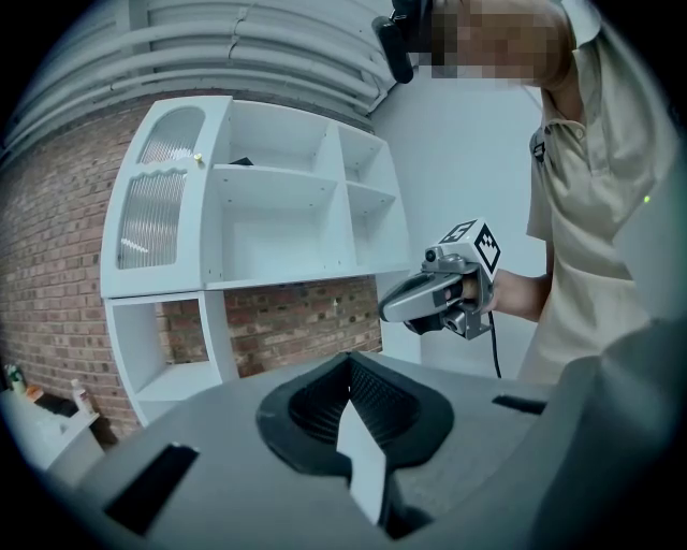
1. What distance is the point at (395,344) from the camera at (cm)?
I'd estimate 76.6 centimeters.
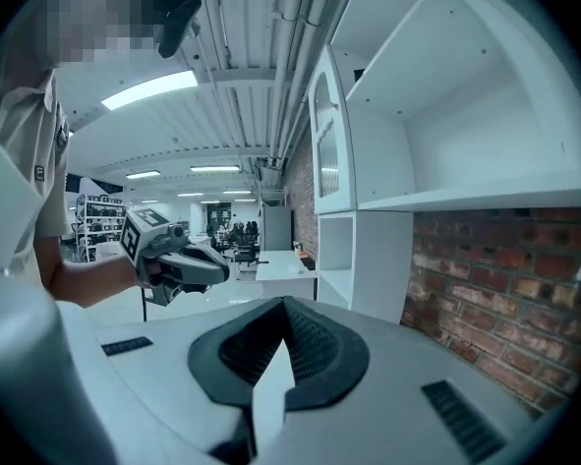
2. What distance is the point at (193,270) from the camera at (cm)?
I'd estimate 17.8 centimeters.
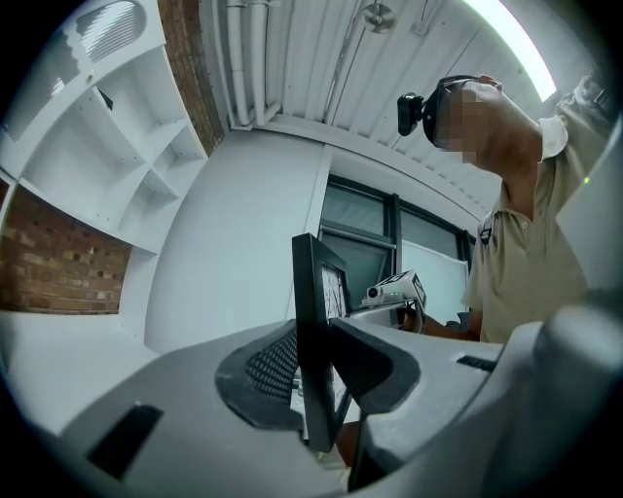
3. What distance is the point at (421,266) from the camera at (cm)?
I'd estimate 163.1 centimeters.
